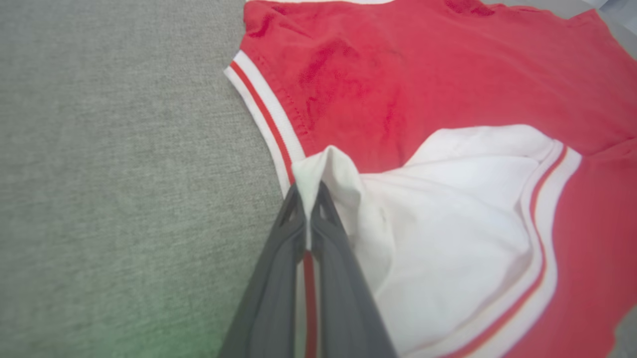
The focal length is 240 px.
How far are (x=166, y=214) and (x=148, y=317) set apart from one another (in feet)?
0.115

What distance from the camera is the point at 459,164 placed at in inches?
4.69

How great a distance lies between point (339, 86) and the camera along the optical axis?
13.3 cm

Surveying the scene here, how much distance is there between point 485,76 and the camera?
0.166 metres

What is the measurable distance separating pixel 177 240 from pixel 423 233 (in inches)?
3.77

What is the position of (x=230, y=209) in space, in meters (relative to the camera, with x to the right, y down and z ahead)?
(-0.035, 0.015, 0.097)

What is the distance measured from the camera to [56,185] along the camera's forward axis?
0.090m

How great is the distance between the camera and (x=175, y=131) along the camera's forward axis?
0.109 meters

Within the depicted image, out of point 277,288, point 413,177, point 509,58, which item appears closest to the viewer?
point 277,288

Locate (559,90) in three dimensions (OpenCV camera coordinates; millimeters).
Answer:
(182, -61, 175)

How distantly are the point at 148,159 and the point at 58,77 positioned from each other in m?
0.074

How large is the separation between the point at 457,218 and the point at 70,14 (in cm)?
24.8

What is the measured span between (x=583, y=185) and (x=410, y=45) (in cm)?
13.5

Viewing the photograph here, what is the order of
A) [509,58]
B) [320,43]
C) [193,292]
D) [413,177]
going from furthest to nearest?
[509,58], [320,43], [413,177], [193,292]

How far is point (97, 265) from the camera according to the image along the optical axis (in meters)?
0.080

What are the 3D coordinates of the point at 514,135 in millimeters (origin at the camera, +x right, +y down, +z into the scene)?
(112, -20, 136)

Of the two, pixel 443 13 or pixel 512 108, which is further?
pixel 443 13

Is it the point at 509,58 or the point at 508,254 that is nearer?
the point at 508,254

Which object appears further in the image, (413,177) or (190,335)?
(413,177)

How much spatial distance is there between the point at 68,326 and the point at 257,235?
66 mm

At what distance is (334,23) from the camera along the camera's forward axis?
0.522 feet

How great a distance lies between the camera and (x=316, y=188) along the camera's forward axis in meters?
0.092

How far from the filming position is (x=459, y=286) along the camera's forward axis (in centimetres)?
9.4
